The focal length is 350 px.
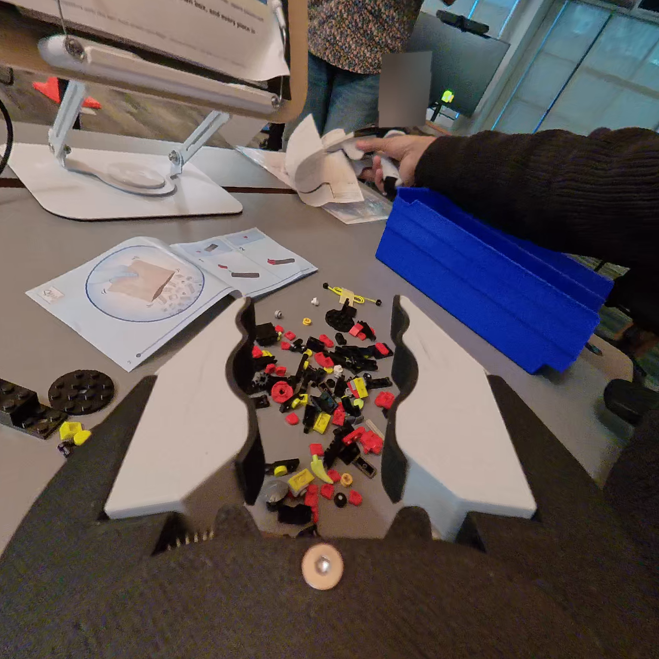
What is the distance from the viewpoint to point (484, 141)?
1.514 ft

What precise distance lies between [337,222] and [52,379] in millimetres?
457

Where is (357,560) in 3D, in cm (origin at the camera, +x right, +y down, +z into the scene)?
(0.4, 3.4, 5.1)

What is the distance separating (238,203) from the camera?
47.9 centimetres

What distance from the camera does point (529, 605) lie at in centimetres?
4.7

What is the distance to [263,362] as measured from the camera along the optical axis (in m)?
0.27

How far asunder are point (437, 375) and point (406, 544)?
0.05 m

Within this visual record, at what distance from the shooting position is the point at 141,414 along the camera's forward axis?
0.260 feet

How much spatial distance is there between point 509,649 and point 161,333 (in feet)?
0.84

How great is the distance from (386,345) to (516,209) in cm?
25.8

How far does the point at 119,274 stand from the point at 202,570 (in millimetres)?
278

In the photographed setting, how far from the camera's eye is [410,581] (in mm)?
49

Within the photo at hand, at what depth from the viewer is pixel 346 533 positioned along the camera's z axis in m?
0.20

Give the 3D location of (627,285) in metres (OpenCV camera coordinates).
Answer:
(1.694, -0.250, 1.977)

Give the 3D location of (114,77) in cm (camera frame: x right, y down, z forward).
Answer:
(-16.8, -19.6, 27.0)

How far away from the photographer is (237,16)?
33.3 cm

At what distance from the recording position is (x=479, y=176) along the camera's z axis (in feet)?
1.51
